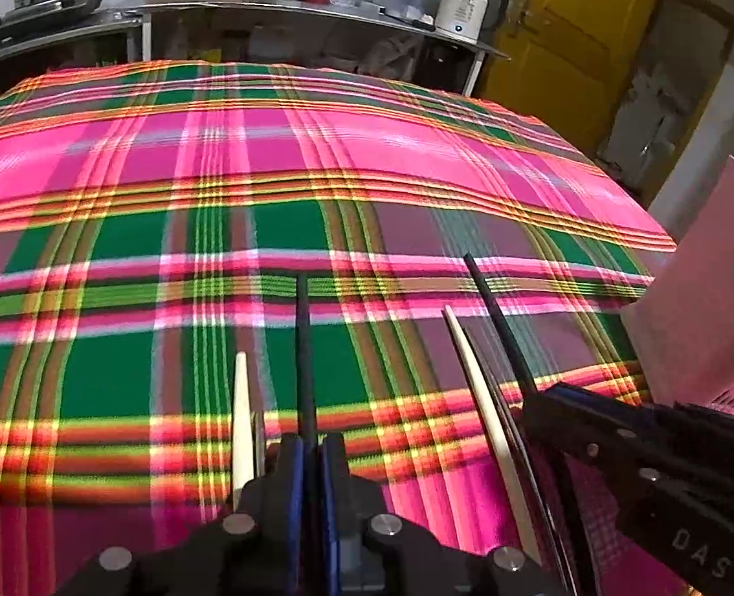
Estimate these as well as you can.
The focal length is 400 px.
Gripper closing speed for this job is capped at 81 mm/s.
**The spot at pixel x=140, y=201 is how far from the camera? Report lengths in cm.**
Roughly 17.8 cm.

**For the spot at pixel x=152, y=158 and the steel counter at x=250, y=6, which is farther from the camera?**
The steel counter at x=250, y=6 is farther.

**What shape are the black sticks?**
They are long, thin and straight, narrowing towards the tip.

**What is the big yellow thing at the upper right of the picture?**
It is a yellow door.

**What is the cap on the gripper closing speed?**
The gripper closing speed is capped at 81 mm/s.

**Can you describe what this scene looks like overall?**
A brightly coloured plaid cloth in pink, green and orange covers the surface in front of the camera, with pale and black slender sticks over it. Dark gripper parts with round metal fasteners show along the bottom and right. Behind the cloth are a cluttered counter and a yellow door.

